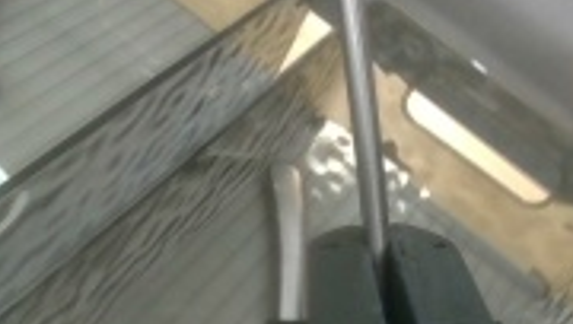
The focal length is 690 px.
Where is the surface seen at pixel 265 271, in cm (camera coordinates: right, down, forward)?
(-0.9, 4.7, 29.1)

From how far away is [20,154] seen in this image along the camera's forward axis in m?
0.284

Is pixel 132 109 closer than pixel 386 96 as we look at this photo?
Yes

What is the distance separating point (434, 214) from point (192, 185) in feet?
0.504

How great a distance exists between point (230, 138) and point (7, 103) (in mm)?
113

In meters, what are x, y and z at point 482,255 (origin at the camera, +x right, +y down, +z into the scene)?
(0.099, 0.048, 0.342)

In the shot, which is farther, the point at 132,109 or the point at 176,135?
the point at 176,135

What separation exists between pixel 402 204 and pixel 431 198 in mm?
18

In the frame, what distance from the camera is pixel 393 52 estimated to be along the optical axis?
326 mm

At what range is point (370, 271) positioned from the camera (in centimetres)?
9.4

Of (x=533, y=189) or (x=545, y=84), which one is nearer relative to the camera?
(x=533, y=189)

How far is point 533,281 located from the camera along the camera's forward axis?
34.2cm

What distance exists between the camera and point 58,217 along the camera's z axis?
231 mm

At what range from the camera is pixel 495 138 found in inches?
12.61

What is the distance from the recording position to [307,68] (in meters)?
0.279

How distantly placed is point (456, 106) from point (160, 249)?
15.4cm

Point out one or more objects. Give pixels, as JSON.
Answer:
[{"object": "slim metal utensil", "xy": [351, 61]}]

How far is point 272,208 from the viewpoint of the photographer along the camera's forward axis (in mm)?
313
